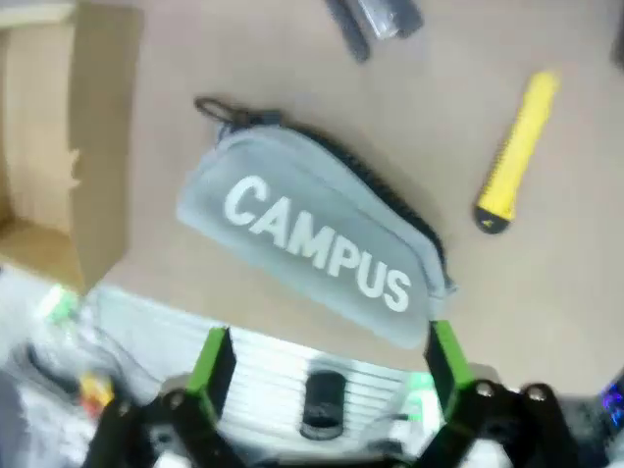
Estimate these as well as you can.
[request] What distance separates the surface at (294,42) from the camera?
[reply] Estimated at 0.236 m.
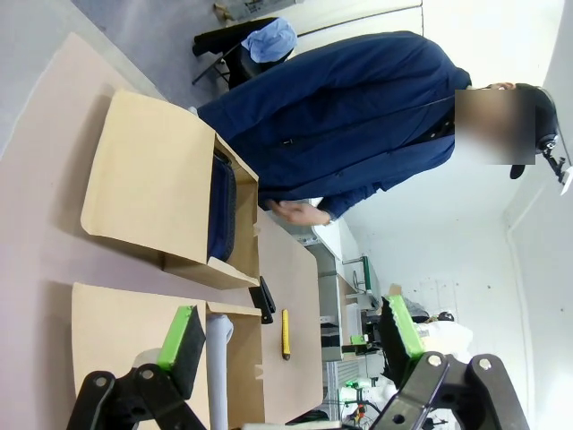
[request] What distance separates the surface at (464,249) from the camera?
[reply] Estimated at 3.637 m.
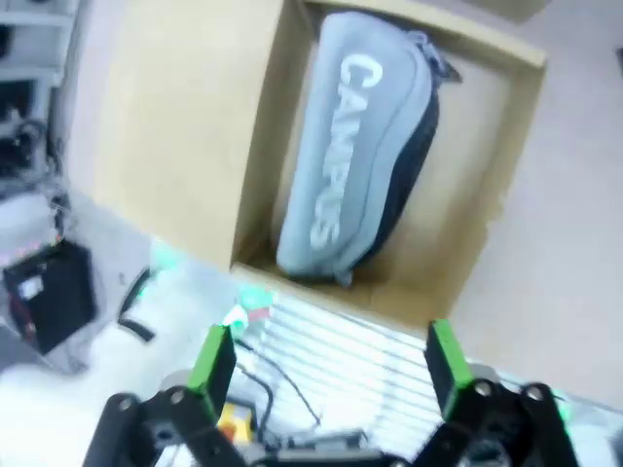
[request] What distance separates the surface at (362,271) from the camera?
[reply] Estimated at 0.343 m.
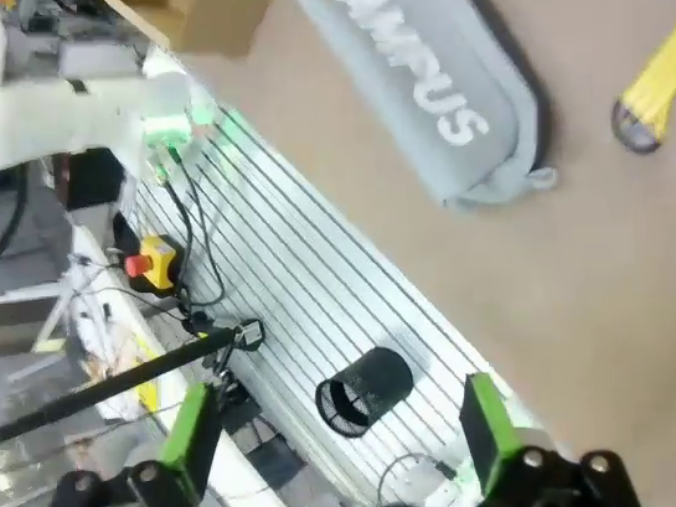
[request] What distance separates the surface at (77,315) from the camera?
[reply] Estimated at 0.930 m.
